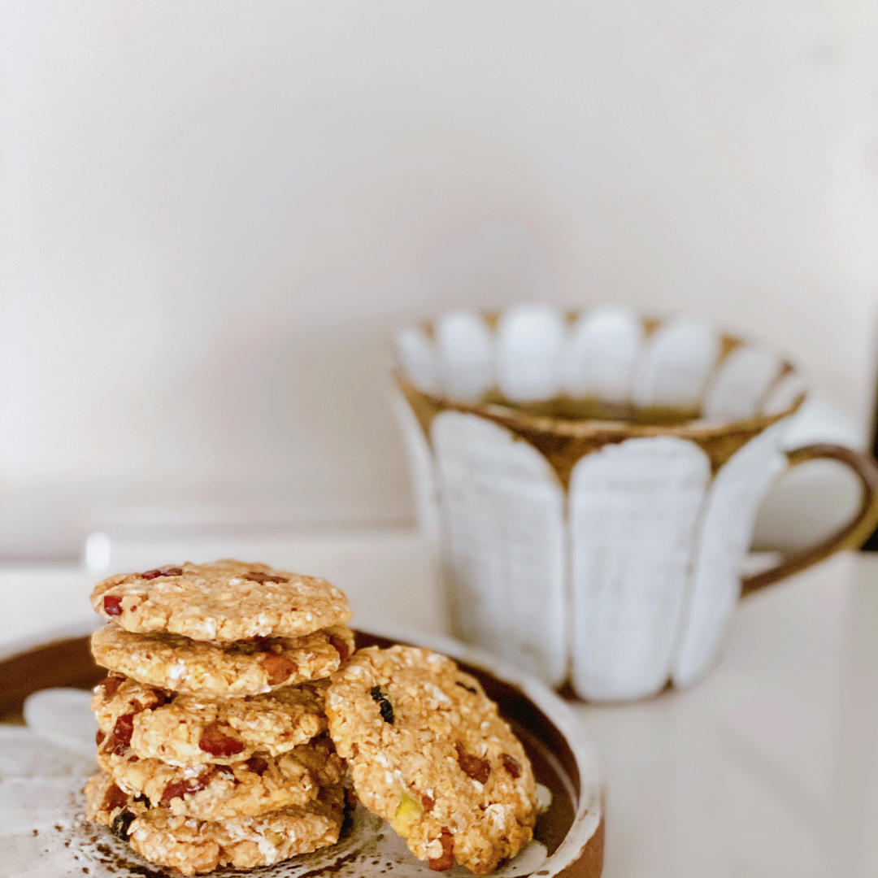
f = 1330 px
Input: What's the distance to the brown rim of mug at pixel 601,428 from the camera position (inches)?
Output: About 13.7 inches.
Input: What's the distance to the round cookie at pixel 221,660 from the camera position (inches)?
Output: About 11.5 inches.
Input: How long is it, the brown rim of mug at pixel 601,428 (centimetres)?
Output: About 10.5 centimetres.
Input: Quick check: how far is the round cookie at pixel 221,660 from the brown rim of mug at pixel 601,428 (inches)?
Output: About 4.6 inches.
